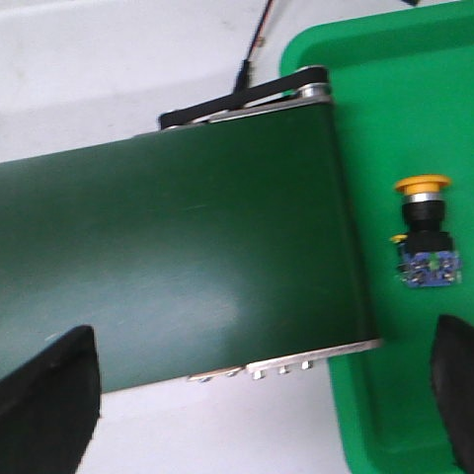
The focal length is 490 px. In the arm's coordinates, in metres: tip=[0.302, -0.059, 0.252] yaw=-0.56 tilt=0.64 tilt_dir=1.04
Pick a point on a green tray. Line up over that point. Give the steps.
Green tray: pixel (464, 89)
Going straight down, the gripper lands at: (281, 363)
Gap right in the image ≈ 0.148 m
Gap up in the image ≈ 0.201 m
Image right, in the arm's axes = (cos(yaw), sin(yaw)) = (cos(-0.56), sin(-0.56)) = (0.847, -0.531)
Image up, in the arm's axes = (-sin(yaw), cos(yaw)) = (0.531, 0.847)
Move = gap right × image right + gap up × image up = 0.148 × (0.847, -0.531) + 0.201 × (0.531, 0.847) = (0.232, 0.092) m
Target = tip + move = (0.302, -0.059) + (0.232, 0.092) = (0.534, 0.033) m
Length of the move = √(0.232² + 0.092²) = 0.250 m
Already lined up (within 0.02 m)? 0.250 ≥ 0.02, so no
